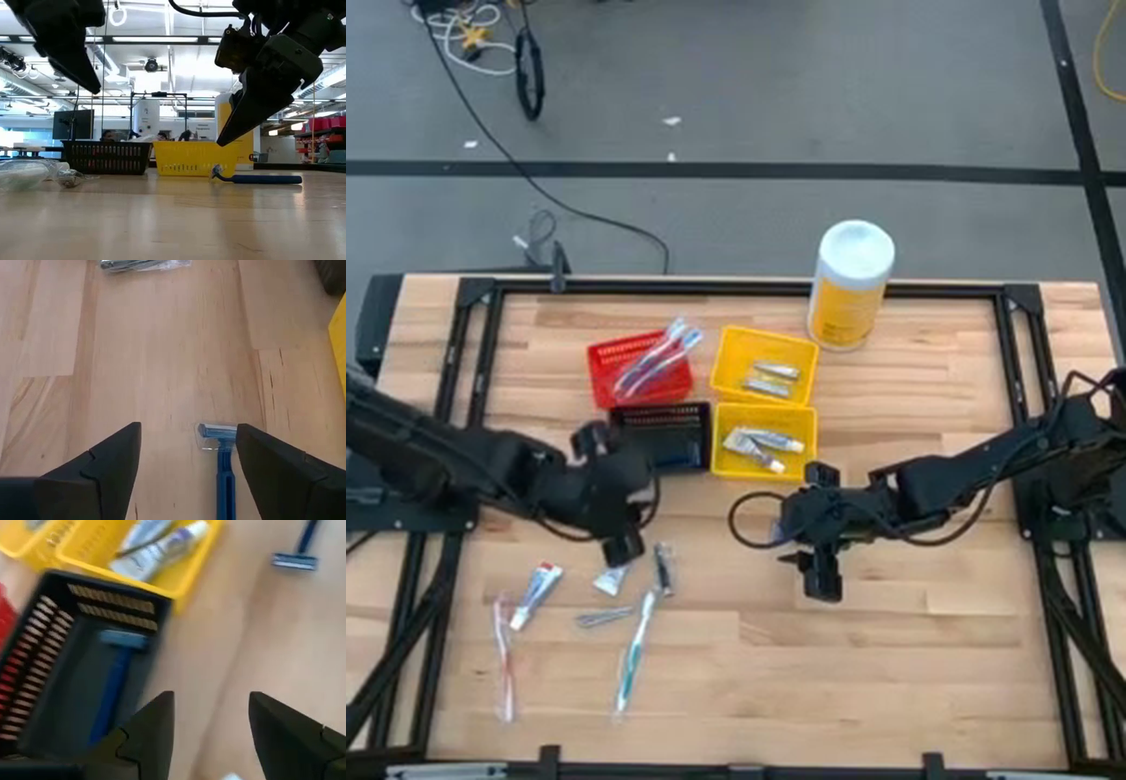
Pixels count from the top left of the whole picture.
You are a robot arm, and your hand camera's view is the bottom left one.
The distance from the fingertips to the black bin at [71, 680] is 18 centimetres.
